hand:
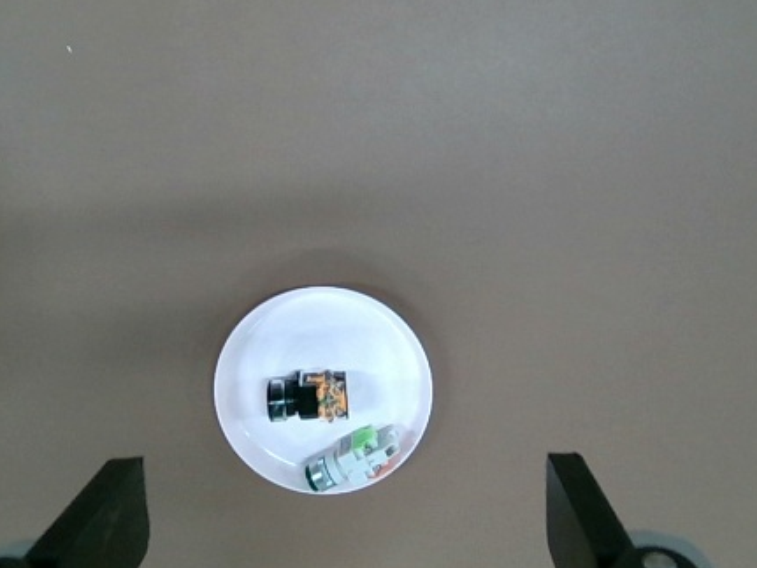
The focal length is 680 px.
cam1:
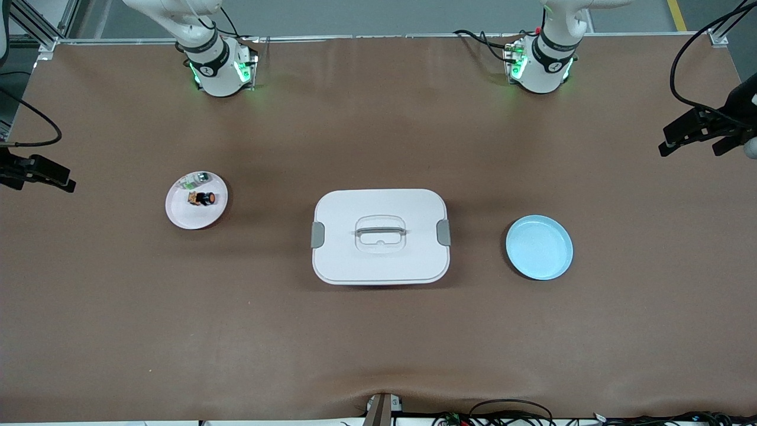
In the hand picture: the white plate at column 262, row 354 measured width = 185 millimetres
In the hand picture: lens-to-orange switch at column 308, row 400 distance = 561 millimetres
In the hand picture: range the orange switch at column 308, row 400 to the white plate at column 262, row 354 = 57 millimetres
